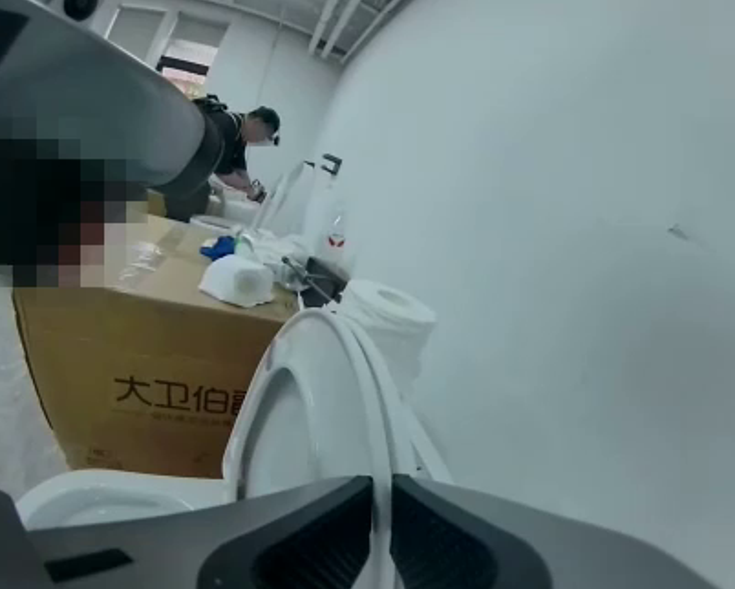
depth to the spot at pixel [604, 218] ... 284 millimetres
depth to the spot at pixel [575, 328] ... 287 millimetres
depth to the spot at pixel [141, 288] ... 442 millimetres
depth to the spot at pixel [158, 363] ... 473 millimetres
depth to the spot at pixel [154, 405] ... 496 millimetres
